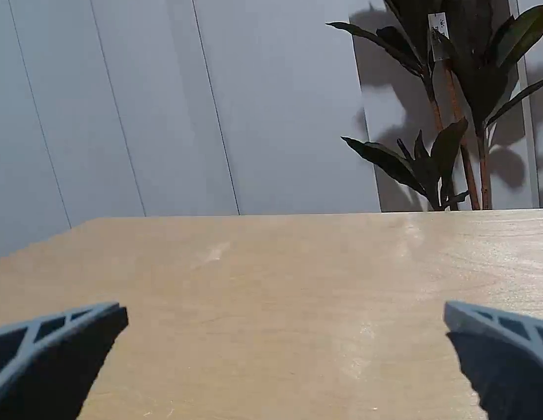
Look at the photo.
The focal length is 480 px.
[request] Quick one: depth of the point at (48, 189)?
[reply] 194.7 cm.
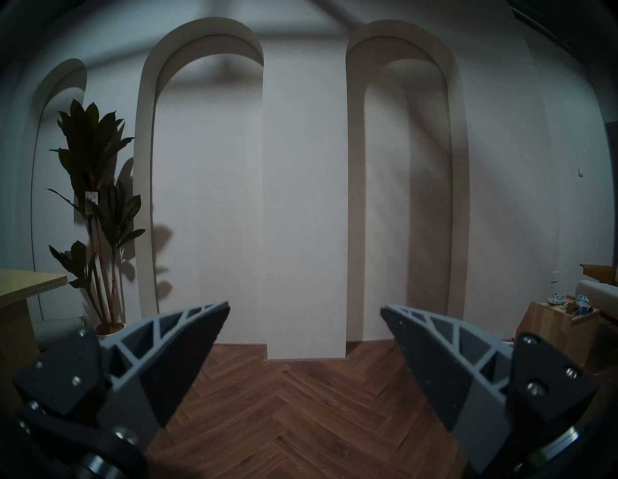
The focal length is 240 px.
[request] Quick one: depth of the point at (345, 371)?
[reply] 126.6 cm.
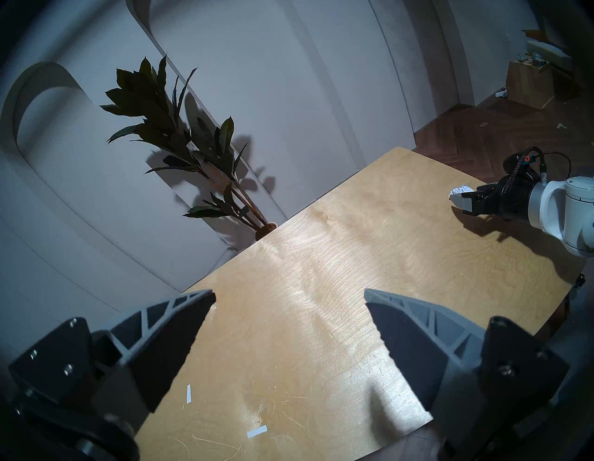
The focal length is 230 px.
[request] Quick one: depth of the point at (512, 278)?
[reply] 30.6 cm.
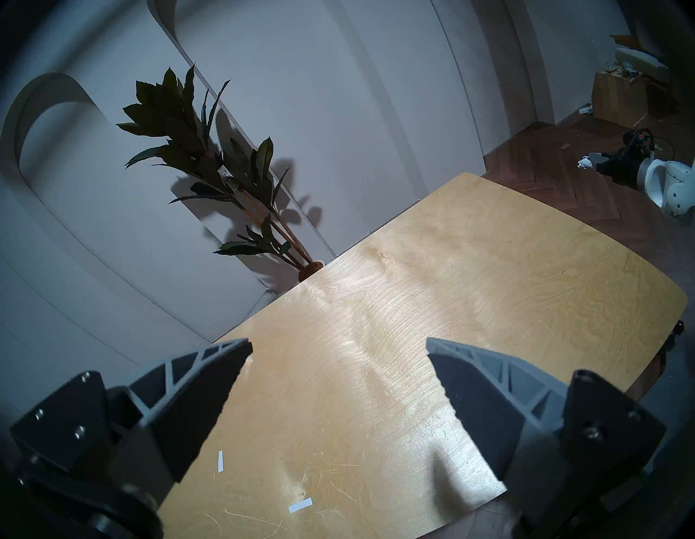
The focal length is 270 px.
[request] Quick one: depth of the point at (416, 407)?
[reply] 37.6 cm.
